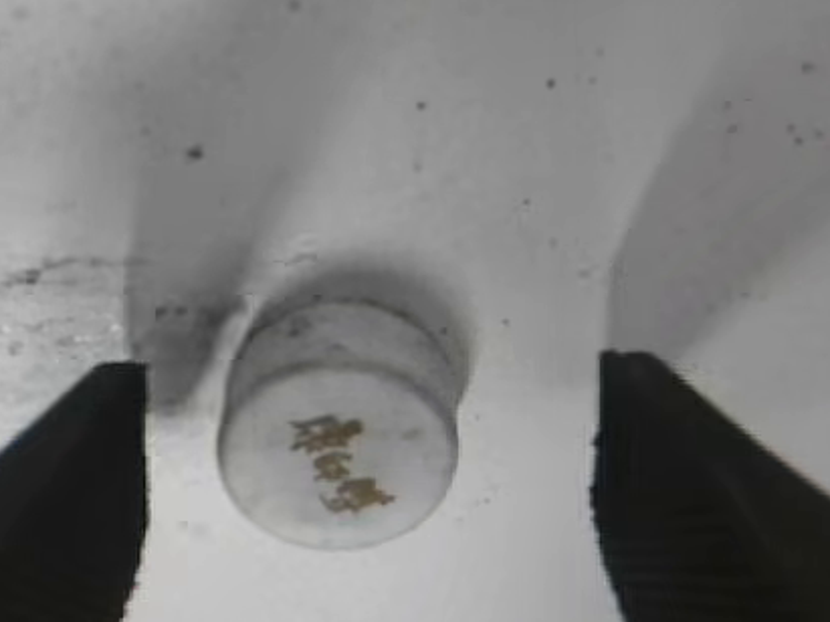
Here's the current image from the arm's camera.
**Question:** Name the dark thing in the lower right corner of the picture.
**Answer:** A gripper finger.

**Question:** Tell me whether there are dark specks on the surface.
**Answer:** Yes, several dark specks.

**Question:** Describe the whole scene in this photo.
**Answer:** A short, round, pale object with brownish-gold markings on its flat face sits on a light grey surface dotted with dark specks and smudges. Two dark, blurry gripper fingers reach in from the lower left and lower right, and soft shadows fall across the surface.

**Question:** Distance of the cap at (338,425) from the lens (inches)?
**Answer:** approx. 4.4 inches

